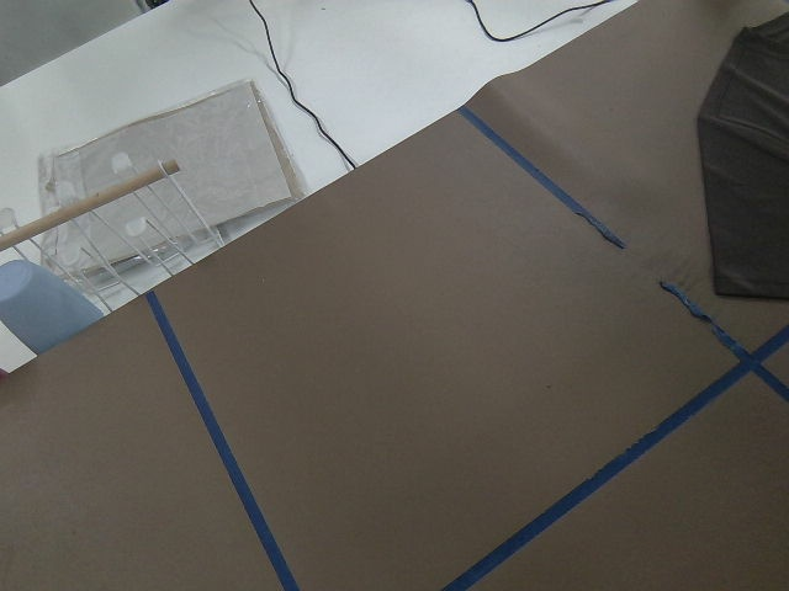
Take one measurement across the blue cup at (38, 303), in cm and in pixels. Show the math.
Physical size ~ 6.8 cm
Edges: (11, 331), (62, 280)
Size in the image = sqrt((62 - 11)**2 + (331 - 280)**2) = 72 px
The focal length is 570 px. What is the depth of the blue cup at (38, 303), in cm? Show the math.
Depth = focal length * physical size / size in the image = 570 * 6.8 / 72 = 53.8 cm
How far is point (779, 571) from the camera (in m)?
0.394
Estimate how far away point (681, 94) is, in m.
0.628
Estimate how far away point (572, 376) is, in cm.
48.8
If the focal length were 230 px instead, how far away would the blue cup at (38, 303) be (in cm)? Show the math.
Depth = focal length * physical size / size in the image = 230 * 6.8 / 72 = 21.7 cm
